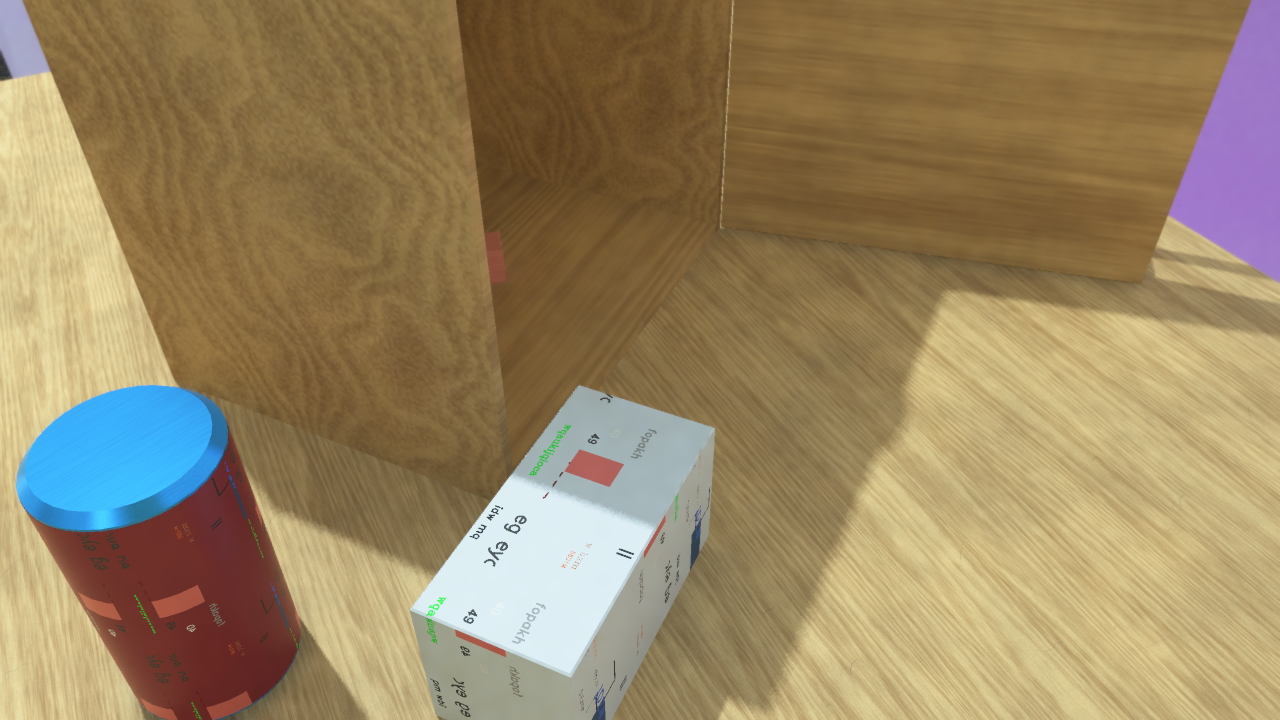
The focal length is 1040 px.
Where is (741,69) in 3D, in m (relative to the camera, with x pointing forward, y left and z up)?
(0.582, -0.057, 0.162)

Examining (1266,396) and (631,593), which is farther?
(1266,396)

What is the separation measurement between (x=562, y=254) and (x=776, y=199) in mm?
133

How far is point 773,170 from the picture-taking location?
2.027 feet

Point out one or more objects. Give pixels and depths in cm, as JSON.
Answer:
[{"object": "box", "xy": [569, 566], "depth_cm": 37.2}]

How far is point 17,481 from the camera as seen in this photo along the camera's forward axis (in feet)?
1.106

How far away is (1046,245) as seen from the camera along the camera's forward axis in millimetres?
605

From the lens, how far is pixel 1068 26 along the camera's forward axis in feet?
1.719

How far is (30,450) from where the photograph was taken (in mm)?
343

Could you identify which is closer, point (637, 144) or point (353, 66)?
point (353, 66)

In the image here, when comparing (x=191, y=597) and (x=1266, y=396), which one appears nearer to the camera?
(x=191, y=597)

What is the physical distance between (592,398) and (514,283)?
185mm

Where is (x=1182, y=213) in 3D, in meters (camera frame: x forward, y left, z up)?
(2.087, -1.084, 0.293)

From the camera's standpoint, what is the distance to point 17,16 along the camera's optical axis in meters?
2.837

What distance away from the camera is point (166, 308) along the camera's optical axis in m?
0.509

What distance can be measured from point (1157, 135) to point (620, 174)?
0.999ft

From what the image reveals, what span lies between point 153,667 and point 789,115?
1.379 feet

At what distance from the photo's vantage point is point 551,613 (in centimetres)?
35.7
